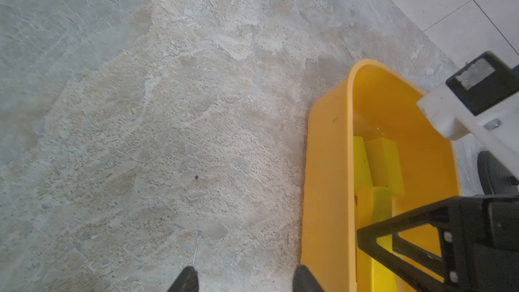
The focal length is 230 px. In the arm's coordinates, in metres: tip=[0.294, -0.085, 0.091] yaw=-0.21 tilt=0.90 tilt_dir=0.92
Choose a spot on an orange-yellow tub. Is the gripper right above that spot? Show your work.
Orange-yellow tub: at (368, 108)
Spot straight below the gripper: (193, 253)
Error right in the picture ≈ 0.194 m
Error up in the picture ≈ 0.139 m
Picture right, in the arm's axes = (cos(yaw), sin(yaw)) = (cos(-0.21), sin(-0.21)) = (0.978, -0.208)
Picture up, in the arm's axes = (-sin(yaw), cos(yaw)) = (0.208, 0.978)
Move = error right × picture right + error up × picture up = 0.194 × (0.978, -0.208) + 0.139 × (0.208, 0.978) = (0.219, 0.096) m
Target = tip + move = (0.294, -0.085) + (0.219, 0.096) = (0.513, 0.011) m
Length of the move = √(0.219² + 0.096²) = 0.239 m
Lined up (within 0.02 m)? 0.239 ≥ 0.02, so no
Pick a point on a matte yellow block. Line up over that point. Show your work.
Matte yellow block: at (362, 166)
Spot straight below the gripper: (193, 253)
Error right in the picture ≈ 0.166 m
Error up in the picture ≈ 0.070 m
Picture right, in the arm's axes = (cos(yaw), sin(yaw)) = (cos(-0.21), sin(-0.21)) = (0.978, -0.208)
Picture up, in the arm's axes = (-sin(yaw), cos(yaw)) = (0.208, 0.978)
Move = error right × picture right + error up × picture up = 0.166 × (0.978, -0.208) + 0.070 × (0.208, 0.978) = (0.177, 0.034) m
Target = tip + move = (0.294, -0.085) + (0.177, 0.034) = (0.471, -0.051) m
Length of the move = √(0.177² + 0.034²) = 0.180 m
Lined up already (within 0.02 m)? 0.180 ≥ 0.02, so no
